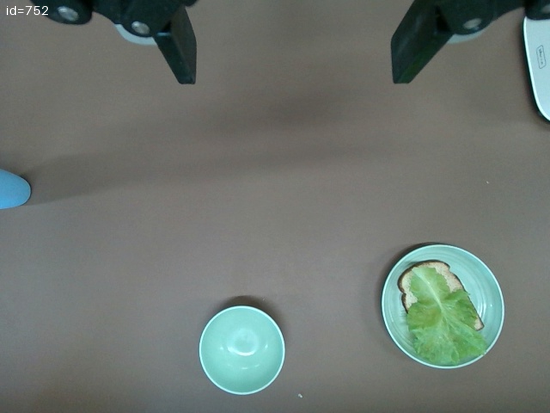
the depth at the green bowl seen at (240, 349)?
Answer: 56.0 centimeters.
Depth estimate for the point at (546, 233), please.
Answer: 58.0 centimeters.
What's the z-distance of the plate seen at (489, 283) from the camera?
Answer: 55.5 centimeters.
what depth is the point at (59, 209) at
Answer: 60.6 centimeters.
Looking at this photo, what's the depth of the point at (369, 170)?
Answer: 60.0 centimeters.
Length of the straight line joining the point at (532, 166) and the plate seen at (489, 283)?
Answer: 22.8 centimeters.
